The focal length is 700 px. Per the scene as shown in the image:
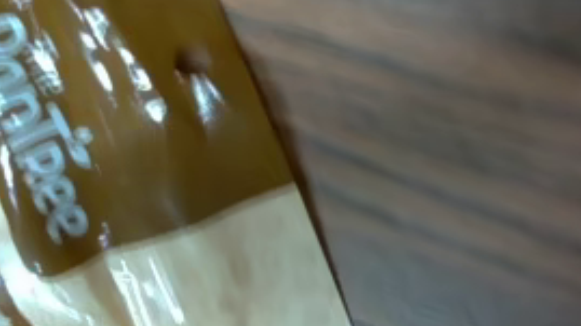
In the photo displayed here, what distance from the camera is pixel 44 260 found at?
17.3 centimetres

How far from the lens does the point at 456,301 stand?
16.3 cm

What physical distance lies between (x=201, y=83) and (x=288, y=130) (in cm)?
2.2

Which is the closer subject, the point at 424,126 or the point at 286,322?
the point at 424,126

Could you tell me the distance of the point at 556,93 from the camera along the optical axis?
14.5cm

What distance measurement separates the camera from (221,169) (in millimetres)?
162

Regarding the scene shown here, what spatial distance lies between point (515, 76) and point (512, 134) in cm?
1.2

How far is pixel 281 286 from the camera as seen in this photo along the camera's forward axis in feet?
0.560

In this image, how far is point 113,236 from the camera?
6.64 inches

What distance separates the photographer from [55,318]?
0.182 metres

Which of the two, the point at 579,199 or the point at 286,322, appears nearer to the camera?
the point at 579,199

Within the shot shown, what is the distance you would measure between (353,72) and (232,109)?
2.7 cm

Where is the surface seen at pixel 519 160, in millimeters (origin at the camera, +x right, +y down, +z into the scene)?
(43, -1, 151)

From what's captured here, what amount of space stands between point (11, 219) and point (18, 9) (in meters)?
0.054

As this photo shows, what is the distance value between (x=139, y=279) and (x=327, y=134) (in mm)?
58

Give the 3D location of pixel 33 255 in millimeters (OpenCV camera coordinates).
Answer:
(-66, 24, 174)

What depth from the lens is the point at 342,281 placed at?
0.169 metres

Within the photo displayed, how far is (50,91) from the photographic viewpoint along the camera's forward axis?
162 mm

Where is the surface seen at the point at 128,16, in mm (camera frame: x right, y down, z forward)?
(-37, -34, 156)
